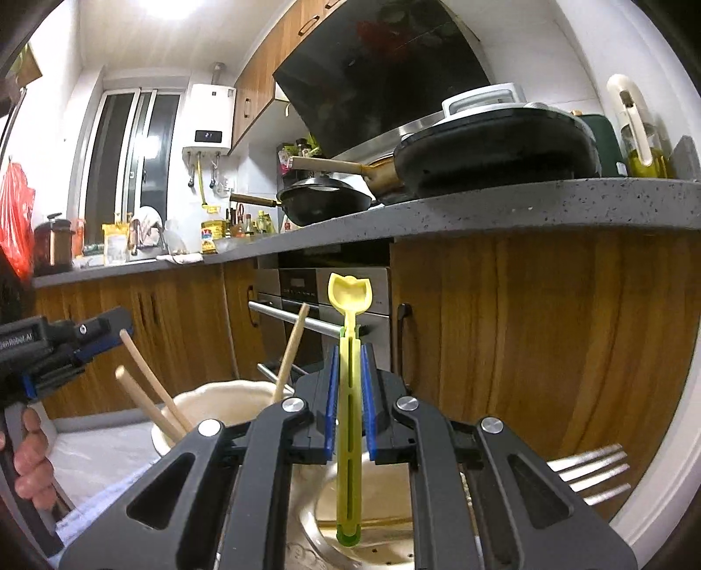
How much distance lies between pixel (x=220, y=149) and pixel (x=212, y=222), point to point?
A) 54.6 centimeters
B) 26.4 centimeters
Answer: A
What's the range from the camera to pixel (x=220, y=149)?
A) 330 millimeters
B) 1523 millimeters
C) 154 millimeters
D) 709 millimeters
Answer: B
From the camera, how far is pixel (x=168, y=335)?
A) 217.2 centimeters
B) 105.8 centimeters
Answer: B
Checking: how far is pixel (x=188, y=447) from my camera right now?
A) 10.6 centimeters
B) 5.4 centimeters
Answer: B
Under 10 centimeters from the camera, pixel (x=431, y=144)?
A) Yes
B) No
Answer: B
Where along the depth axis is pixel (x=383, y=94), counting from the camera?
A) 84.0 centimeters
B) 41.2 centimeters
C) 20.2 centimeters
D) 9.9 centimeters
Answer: A
